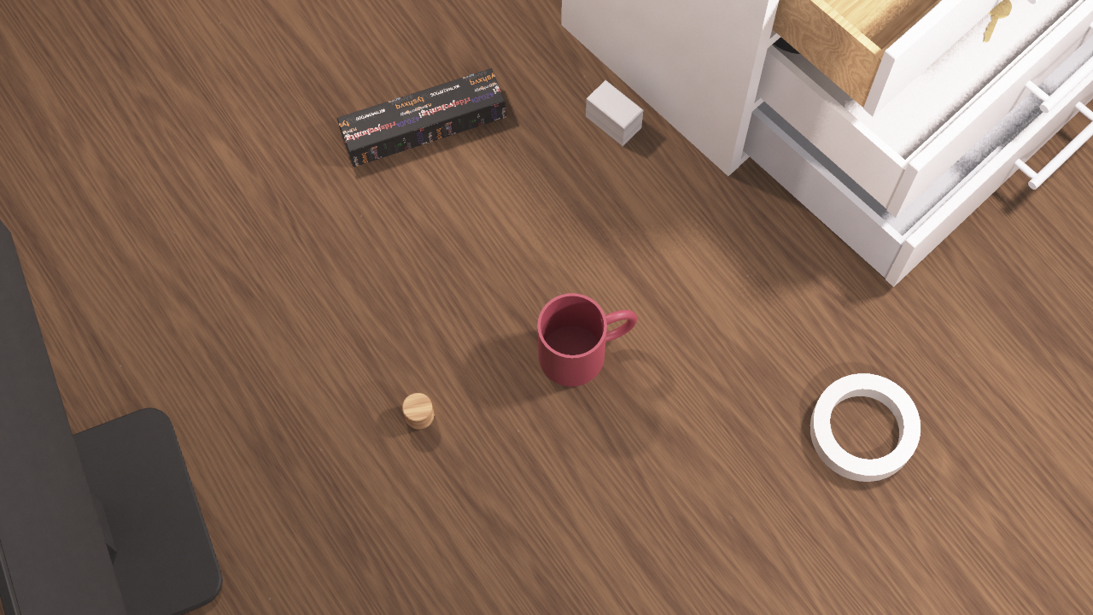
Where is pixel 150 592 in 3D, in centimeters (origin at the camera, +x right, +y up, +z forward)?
(-39.5, -28.4, 154.0)

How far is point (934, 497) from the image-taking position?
1.58 metres

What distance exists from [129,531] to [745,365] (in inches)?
25.96

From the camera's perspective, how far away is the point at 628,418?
1.61 metres

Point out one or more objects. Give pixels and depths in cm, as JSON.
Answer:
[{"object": "cylinder", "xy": [417, 411], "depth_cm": 158.8}]

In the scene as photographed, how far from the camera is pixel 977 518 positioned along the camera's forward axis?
157.2cm

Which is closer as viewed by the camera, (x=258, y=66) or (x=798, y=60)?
(x=798, y=60)

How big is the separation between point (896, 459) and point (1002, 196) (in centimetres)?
34.4

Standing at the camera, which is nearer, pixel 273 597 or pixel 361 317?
pixel 273 597

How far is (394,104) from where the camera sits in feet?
5.61

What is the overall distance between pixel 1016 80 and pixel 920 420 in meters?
0.36

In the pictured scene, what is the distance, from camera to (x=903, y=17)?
1.48 m

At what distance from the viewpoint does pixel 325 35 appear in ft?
5.87

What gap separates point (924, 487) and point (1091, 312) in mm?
276

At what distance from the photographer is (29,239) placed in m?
1.70

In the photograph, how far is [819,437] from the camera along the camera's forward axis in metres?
1.58

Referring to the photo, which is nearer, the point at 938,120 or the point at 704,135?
the point at 938,120

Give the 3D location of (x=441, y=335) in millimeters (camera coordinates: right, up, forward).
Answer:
(-112, -30, 1650)
